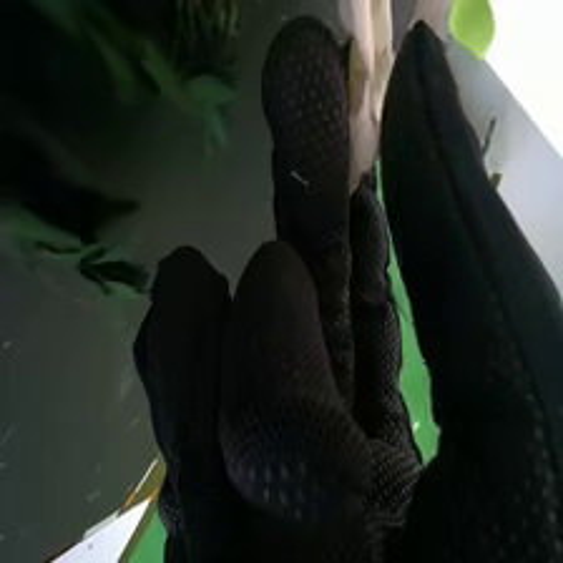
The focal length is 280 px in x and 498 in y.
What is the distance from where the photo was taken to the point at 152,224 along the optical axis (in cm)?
12.7

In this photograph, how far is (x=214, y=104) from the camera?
125mm

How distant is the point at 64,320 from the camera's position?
11.0 cm

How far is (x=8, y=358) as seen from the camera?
98 millimetres

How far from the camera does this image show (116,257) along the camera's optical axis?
0.12m

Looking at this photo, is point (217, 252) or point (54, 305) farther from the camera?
point (217, 252)

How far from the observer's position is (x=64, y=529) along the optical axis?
0.18 metres

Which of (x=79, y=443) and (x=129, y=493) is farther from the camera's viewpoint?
(x=129, y=493)

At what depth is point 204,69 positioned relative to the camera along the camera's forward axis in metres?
0.11

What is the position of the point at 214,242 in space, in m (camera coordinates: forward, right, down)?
(0.182, -0.045, -0.013)

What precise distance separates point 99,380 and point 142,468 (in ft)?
0.44

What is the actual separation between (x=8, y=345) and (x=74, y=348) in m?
0.03

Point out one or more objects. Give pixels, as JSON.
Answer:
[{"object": "pale flower", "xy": [365, 94]}]

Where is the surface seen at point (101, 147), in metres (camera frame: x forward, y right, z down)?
(0.092, -0.060, -0.024)

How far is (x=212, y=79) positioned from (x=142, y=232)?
4.8 centimetres

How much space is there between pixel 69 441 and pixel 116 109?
0.11m

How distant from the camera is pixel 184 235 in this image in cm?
15.1

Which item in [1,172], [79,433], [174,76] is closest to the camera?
[1,172]
